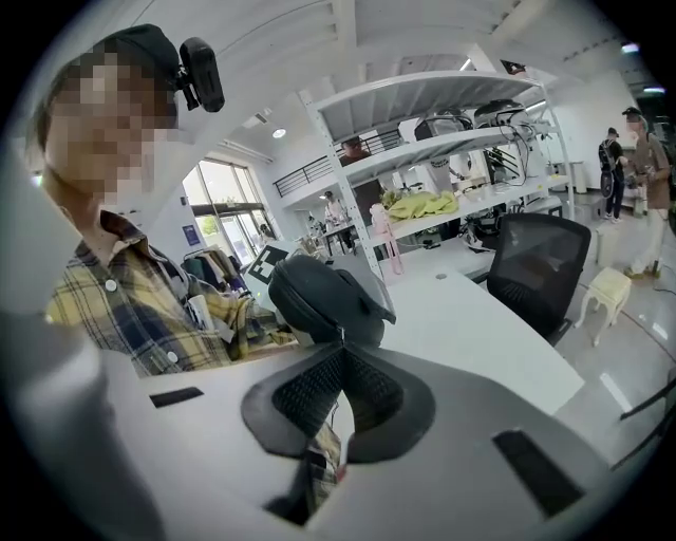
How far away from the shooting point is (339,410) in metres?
0.26

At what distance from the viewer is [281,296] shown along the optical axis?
0.339 feet
